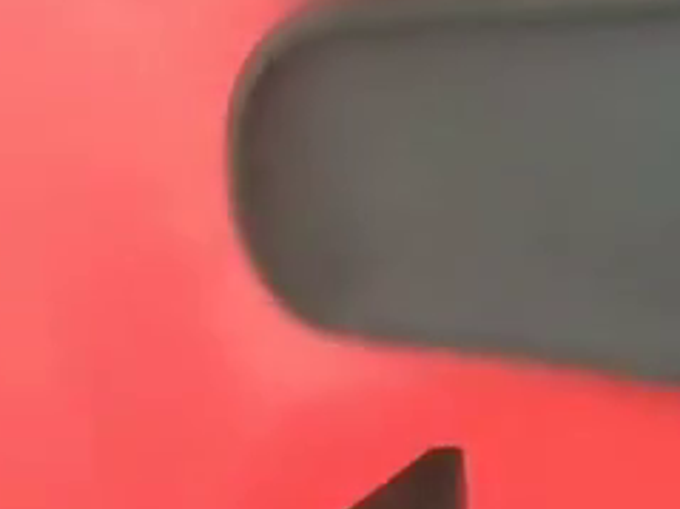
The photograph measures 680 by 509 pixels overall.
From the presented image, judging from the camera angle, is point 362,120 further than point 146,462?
No

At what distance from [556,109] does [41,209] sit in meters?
0.126

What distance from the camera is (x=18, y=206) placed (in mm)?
237

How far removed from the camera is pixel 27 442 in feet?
0.846

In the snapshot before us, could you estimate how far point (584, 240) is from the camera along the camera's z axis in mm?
176

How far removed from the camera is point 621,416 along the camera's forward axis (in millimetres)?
211

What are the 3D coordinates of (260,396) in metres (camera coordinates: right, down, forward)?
(-0.018, 0.035, 0.235)

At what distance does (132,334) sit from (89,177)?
39 millimetres

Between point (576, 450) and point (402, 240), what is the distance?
72mm

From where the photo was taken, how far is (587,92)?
169 millimetres

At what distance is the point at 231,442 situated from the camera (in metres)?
0.241

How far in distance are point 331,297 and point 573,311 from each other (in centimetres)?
5.0

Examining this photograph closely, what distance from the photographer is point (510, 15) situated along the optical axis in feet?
0.558

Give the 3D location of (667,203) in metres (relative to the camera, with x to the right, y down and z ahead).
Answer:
(0.063, -0.010, 0.170)

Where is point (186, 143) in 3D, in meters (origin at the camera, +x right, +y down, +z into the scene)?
(-0.033, -0.024, 0.221)

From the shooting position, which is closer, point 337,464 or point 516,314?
point 516,314

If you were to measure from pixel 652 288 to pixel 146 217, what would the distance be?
118 mm

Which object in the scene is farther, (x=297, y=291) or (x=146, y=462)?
(x=146, y=462)

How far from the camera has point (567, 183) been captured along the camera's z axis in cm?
17.4

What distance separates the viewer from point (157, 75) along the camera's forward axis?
21.8 centimetres
